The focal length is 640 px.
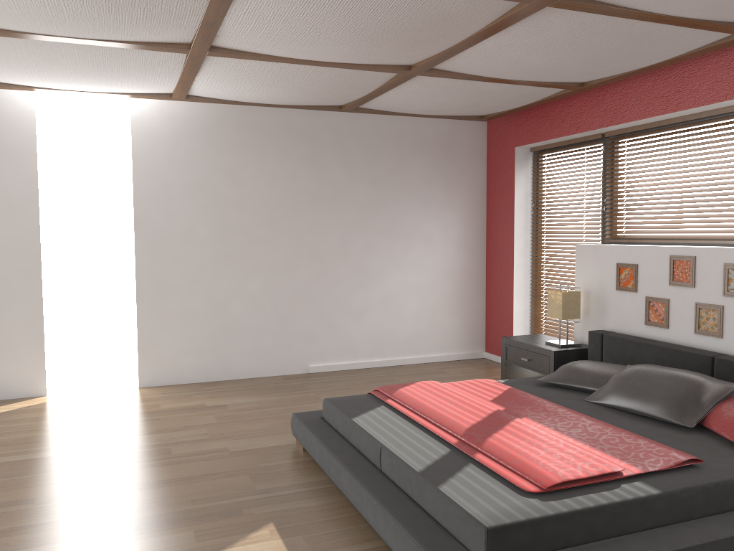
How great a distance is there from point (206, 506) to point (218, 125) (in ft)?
11.4

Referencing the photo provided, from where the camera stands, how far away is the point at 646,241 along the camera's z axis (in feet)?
15.6

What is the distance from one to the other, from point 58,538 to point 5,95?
364 centimetres

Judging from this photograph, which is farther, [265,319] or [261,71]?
[265,319]

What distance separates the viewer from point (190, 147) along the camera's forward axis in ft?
17.8

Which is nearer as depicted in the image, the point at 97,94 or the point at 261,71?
the point at 261,71

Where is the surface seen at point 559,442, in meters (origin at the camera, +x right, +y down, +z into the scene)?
(0.86, 0.75, 2.85)

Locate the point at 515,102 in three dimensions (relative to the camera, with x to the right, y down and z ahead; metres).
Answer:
(1.20, -1.40, 5.14)

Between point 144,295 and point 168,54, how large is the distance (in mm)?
2250

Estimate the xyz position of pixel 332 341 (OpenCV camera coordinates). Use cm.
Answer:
(-32, 62, 600)

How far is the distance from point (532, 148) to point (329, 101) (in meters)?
2.09

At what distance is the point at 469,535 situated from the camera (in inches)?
87.8

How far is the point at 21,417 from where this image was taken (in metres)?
4.53

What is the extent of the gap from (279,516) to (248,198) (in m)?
3.31

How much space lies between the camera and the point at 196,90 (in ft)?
15.6

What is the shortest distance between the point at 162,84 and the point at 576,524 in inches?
152

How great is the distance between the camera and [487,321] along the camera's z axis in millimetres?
6557

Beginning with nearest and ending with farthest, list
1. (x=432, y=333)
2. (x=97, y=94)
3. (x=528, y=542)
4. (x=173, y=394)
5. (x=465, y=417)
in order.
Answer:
(x=528, y=542)
(x=465, y=417)
(x=97, y=94)
(x=173, y=394)
(x=432, y=333)

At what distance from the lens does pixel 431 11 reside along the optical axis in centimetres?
303

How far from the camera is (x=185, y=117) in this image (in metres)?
5.40

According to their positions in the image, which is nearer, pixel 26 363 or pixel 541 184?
pixel 26 363

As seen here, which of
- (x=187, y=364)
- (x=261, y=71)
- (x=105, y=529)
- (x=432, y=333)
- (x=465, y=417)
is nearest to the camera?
(x=105, y=529)

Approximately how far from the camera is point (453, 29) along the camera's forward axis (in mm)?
3299
